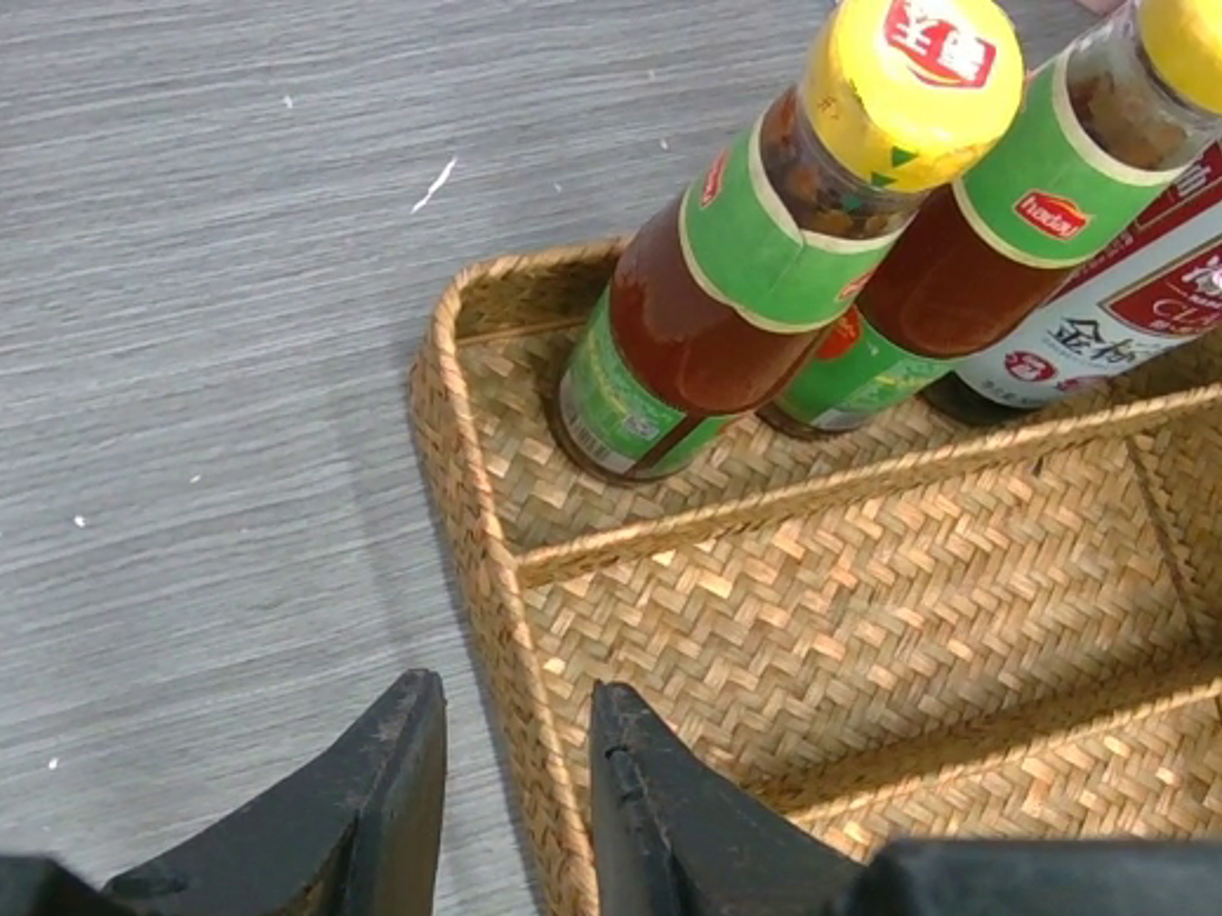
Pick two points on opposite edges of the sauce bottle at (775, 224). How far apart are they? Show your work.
Real size ≈ 3.8 cm
Edge pixels: (710, 167), (855, 294)
Size in pixels = √((855 - 710)² + (294 - 167)²) = 193 px
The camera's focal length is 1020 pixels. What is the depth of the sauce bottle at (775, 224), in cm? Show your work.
Distance from the camera = focal length × real size / size in pixels = 1020 × 3.8 / 193 = 20.1 cm
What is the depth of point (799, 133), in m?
0.171
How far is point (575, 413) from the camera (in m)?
0.305
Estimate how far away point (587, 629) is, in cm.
32.8
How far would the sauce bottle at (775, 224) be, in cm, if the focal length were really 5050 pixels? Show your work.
Distance from the camera = focal length × real size / size in pixels = 5050 × 3.8 / 193 = 99.4 cm
